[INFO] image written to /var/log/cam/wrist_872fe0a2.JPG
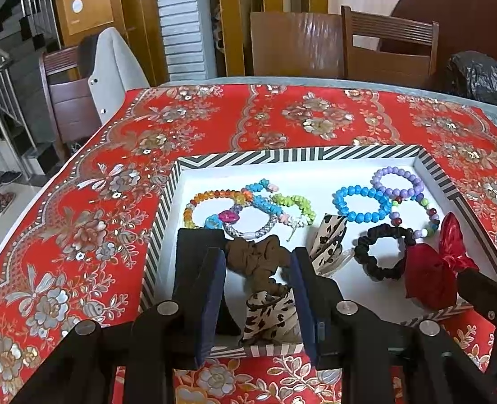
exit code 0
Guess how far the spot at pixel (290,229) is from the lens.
28.2 cm
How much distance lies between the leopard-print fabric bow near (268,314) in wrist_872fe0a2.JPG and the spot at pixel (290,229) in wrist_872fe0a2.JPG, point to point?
12.2 cm
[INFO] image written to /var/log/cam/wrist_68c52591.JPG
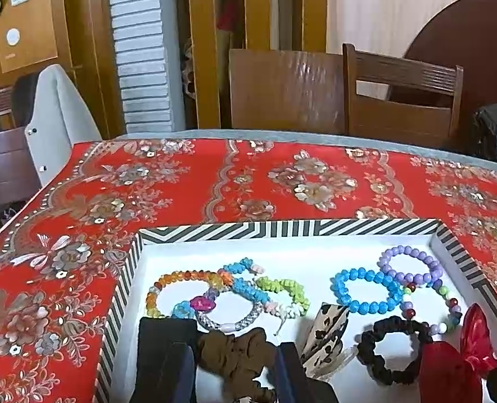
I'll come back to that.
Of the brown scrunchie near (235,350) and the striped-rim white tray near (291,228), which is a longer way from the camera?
the striped-rim white tray
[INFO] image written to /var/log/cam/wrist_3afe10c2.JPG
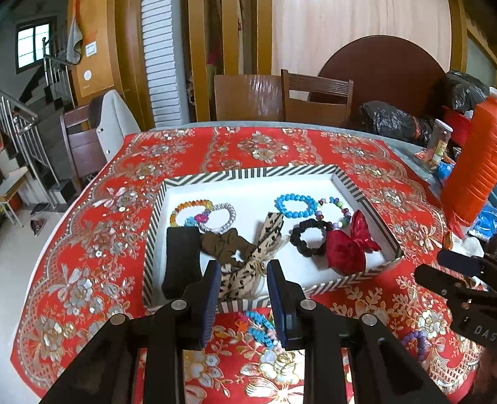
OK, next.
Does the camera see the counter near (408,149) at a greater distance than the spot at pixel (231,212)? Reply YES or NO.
YES
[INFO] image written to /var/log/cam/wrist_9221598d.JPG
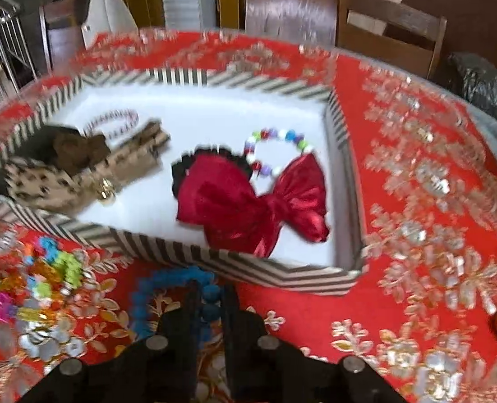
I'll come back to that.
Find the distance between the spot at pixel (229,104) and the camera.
30.6 cm
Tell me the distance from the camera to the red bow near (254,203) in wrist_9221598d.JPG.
17.9 cm
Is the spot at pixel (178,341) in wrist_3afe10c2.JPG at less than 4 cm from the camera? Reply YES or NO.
NO
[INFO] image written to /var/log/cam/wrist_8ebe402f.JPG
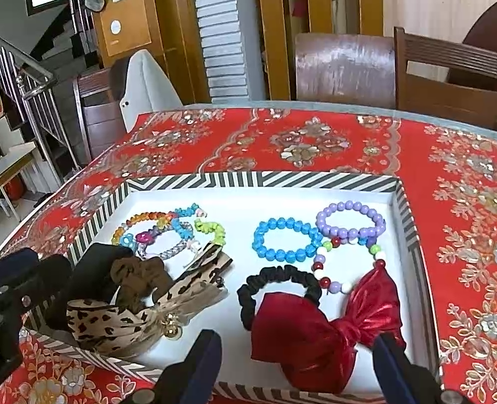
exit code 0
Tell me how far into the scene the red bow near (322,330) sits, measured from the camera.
17.6 cm
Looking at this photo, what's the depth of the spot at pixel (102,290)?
24.7 cm
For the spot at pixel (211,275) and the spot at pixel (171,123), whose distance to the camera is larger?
the spot at pixel (171,123)
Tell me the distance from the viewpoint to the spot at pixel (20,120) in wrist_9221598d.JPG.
30.3 cm
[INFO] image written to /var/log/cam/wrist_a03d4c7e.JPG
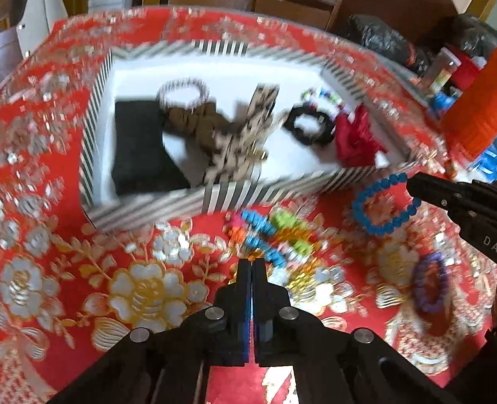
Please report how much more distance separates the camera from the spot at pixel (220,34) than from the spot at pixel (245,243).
19.4 cm
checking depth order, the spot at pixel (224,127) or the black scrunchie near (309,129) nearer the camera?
the spot at pixel (224,127)
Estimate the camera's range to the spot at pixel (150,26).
34.6 cm
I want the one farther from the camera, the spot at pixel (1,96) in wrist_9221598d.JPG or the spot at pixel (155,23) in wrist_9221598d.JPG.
the spot at pixel (1,96) in wrist_9221598d.JPG
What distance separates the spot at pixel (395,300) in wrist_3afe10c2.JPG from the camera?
19.8 cm
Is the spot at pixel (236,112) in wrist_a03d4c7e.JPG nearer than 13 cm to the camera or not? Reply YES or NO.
NO
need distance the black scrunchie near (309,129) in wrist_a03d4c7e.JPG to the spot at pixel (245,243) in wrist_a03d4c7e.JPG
15.9 cm
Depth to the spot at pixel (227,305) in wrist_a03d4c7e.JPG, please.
8.6 cm
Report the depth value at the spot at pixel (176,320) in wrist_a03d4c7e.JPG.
13.3 cm
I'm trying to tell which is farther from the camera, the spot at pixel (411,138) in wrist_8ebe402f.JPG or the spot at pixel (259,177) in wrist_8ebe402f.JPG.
the spot at pixel (411,138) in wrist_8ebe402f.JPG
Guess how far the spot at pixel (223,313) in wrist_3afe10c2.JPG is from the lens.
20.2 cm
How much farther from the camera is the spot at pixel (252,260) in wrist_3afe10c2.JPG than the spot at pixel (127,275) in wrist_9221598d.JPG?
6.9 cm
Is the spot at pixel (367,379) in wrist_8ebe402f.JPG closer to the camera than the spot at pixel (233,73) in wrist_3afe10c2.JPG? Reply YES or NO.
YES
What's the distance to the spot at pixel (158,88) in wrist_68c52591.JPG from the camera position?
113.2 cm
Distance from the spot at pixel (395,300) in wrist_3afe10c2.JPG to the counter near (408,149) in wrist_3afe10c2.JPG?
67.8 cm
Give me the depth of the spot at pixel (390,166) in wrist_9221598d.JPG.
26.1 cm
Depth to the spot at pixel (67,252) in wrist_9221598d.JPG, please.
16.1 cm
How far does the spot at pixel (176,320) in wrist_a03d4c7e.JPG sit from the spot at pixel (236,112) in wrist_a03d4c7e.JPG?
20.3 cm
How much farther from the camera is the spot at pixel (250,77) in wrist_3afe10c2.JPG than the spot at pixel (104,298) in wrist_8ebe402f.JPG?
66.1 cm
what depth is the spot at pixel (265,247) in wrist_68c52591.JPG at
34.6 cm
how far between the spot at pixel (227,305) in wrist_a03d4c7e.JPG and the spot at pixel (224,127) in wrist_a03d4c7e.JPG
16.3 cm
